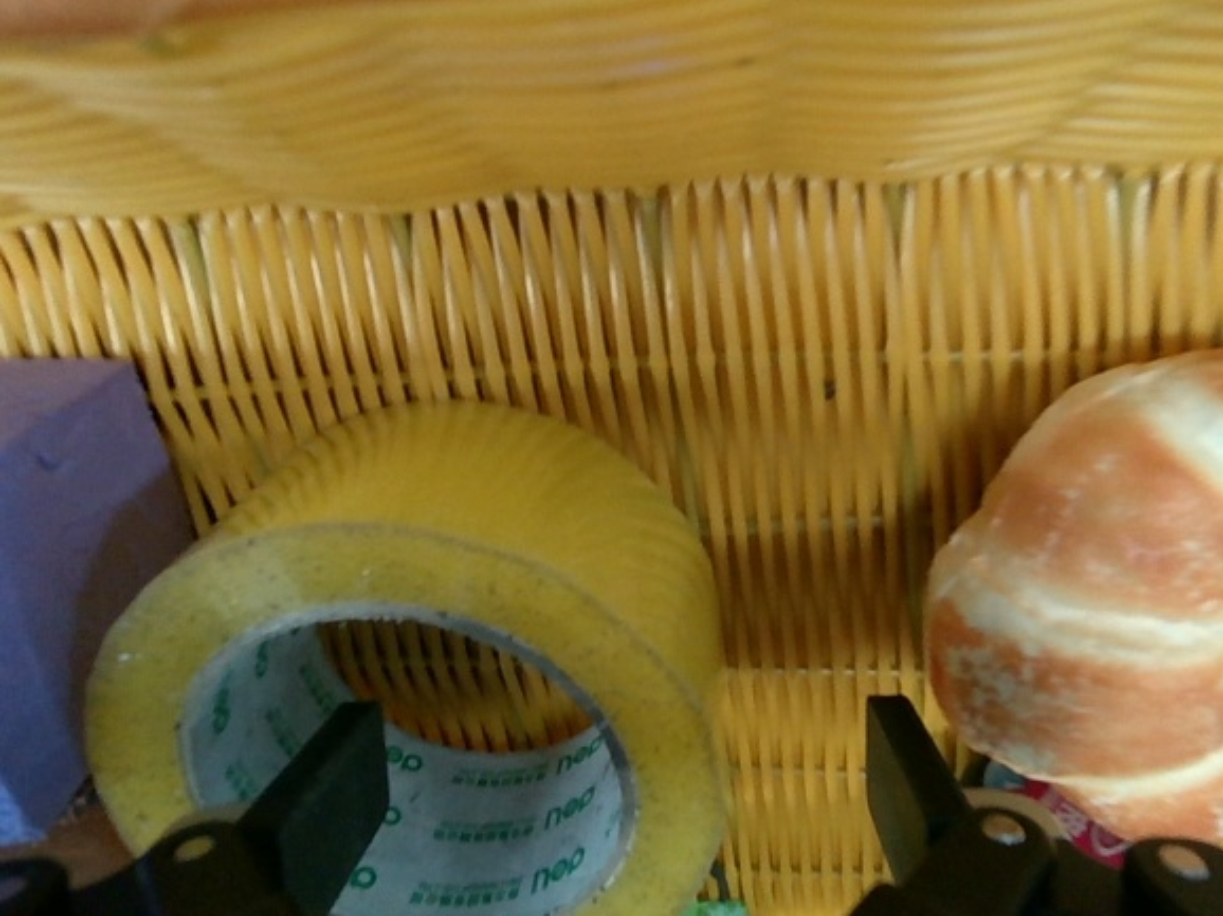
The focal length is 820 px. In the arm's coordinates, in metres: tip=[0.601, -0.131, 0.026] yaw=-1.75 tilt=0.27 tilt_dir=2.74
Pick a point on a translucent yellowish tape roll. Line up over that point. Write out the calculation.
Translucent yellowish tape roll: pixel (432, 652)
Spot straight below the gripper: (627, 709)
Error right in the image: about -0.049 m
Error up in the image: about -0.007 m (measured in the arm's xy plane; from this camera angle, the point appears above the landing spot)
Image right, in the arm's axes = (cos(yaw), sin(yaw)) = (cos(-1.75), sin(-1.75)) = (-0.178, -0.984)
Image up, in the arm's axes = (-sin(yaw), cos(yaw)) = (0.984, -0.178)
Move = error right * image right + error up * image up = -0.049 * (-0.178, -0.984) + (-0.007) * (0.984, -0.178) = (0.002, 0.049) m
New position = tip + move = (0.601, -0.131) + (0.002, 0.049) = (0.603, -0.082) m
Length of the move = sqrt(0.002^2 + 0.049^2) = 0.049 m
Lined up to begin with (within 0.02 m)? 0.049 >= 0.02, so no
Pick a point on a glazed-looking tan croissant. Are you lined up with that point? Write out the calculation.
Glazed-looking tan croissant: pixel (1143, 557)
Spot straight below the gripper: (627, 709)
Error right in the image: about 0.084 m
Error up in the image: about 0.047 m
Image right, in the arm's axes = (cos(yaw), sin(yaw)) = (cos(-1.75), sin(-1.75)) = (-0.178, -0.984)
Image up, in the arm's axes = (-sin(yaw), cos(yaw)) = (0.984, -0.178)
Move = error right * image right + error up * image up = 0.084 * (-0.178, -0.984) + 0.047 * (0.984, -0.178) = (0.031, -0.091) m
New position = tip + move = (0.601, -0.131) + (0.031, -0.091) = (0.632, -0.222) m
Length of the move = sqrt(0.031^2 + (-0.091)^2) = 0.096 m
Lined up (within 0.02 m)? 0.096 >= 0.02, so no
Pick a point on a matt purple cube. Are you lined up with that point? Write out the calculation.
Matt purple cube: pixel (66, 534)
Spot straight below the gripper: (627, 709)
Error right in the image: about -0.098 m
Error up in the image: about 0.043 m
Image right, in the arm's axes = (cos(yaw), sin(yaw)) = (cos(-1.75), sin(-1.75)) = (-0.178, -0.984)
Image up, in the arm's axes = (-sin(yaw), cos(yaw)) = (0.984, -0.178)
Move = error right * image right + error up * image up = -0.098 * (-0.178, -0.984) + 0.043 * (0.984, -0.178) = (0.060, 0.089) m
New position = tip + move = (0.601, -0.131) + (0.060, 0.089) = (0.661, -0.042) m
Length of the move = sqrt(0.060^2 + 0.089^2) = 0.107 m
Lined up (within 0.02 m)? 0.107 >= 0.02, so no
